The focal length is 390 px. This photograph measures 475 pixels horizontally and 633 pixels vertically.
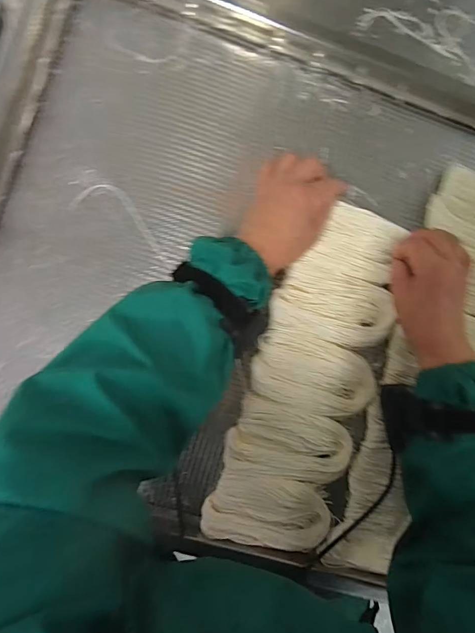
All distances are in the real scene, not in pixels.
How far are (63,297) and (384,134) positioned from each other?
42.0 centimetres

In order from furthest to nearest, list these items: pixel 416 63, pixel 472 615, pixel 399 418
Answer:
1. pixel 416 63
2. pixel 399 418
3. pixel 472 615

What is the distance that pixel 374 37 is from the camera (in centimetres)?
46.3

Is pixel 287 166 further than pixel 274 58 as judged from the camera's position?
No

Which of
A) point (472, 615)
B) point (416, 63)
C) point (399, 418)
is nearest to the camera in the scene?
point (472, 615)

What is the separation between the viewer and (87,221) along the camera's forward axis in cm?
47.0

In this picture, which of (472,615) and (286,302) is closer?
(472,615)

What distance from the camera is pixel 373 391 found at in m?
0.440

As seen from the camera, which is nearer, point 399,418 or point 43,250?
point 399,418

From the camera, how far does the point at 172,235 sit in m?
0.469

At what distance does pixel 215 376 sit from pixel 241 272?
9.6cm

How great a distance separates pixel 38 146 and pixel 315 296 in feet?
1.140

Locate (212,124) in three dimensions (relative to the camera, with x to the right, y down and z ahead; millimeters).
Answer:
(-25, -224, 475)

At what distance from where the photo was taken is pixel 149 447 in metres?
0.288

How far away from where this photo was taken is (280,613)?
33.0cm

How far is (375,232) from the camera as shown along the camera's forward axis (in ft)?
1.437

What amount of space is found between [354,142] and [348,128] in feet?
0.058

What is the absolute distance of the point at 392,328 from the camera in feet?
1.429

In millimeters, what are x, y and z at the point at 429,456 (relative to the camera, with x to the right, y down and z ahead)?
(188, 137, 356)

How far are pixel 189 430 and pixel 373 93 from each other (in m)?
0.437

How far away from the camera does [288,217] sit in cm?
39.2

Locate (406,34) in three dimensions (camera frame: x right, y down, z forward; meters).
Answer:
(0.208, -0.343, 0.463)

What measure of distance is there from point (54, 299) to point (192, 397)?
0.228 m
